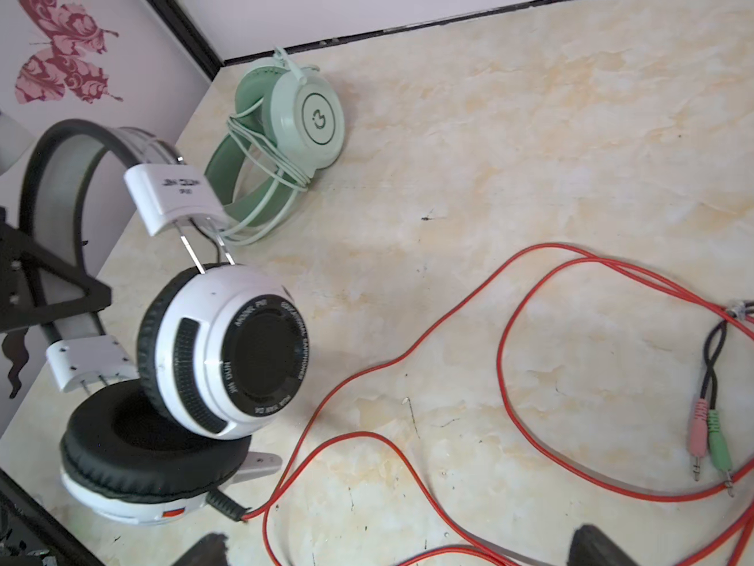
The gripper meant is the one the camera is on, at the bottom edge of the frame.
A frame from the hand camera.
For a straight-on approach to the mint-green headphones, what lateral and vertical repositioning does the gripper need first? A rough figure will do.

Left 11 cm, then up 9 cm.

How far ahead of your fingertips is the green plug, counting only the way the gripper faces? A rough figure will do.

About 12 cm.

What's the left-right separation from the fingertips to the green plug? A rough figure will do.

Right 20 cm.

